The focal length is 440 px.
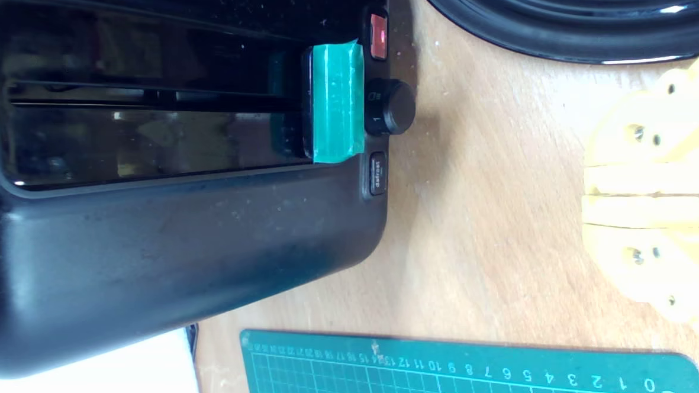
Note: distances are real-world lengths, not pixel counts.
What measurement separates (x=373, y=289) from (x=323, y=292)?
6.6 cm

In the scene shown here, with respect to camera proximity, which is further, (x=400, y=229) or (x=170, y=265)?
(x=400, y=229)

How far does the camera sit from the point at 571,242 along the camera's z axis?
11.34 inches

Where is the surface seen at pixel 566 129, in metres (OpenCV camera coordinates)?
(0.135, -0.042, 0.281)

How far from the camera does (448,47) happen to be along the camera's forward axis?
324mm

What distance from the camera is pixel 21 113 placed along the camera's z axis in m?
0.153

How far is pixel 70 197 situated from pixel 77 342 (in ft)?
0.207

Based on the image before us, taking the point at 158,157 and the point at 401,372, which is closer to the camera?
the point at 158,157

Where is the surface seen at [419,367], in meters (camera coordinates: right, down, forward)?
(0.060, 0.146, 0.377)

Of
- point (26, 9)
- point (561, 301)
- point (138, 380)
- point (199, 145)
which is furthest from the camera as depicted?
point (138, 380)

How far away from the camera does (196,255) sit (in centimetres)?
21.4

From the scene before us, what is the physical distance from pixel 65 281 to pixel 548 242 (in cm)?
27.5

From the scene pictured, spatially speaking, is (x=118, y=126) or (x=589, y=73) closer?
(x=118, y=126)

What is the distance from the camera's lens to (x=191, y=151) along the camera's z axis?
0.205 m

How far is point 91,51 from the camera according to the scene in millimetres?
168

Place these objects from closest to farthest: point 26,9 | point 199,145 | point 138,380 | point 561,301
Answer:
point 26,9 < point 199,145 < point 561,301 < point 138,380

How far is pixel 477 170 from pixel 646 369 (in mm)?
160

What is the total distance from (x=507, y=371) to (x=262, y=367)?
0.307 meters

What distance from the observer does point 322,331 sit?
454mm

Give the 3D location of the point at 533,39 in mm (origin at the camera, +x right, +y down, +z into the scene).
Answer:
(109, -93, 267)

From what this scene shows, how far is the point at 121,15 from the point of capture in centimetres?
17.5

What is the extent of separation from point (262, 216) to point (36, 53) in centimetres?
12.3

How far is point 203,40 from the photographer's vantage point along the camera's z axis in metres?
0.204
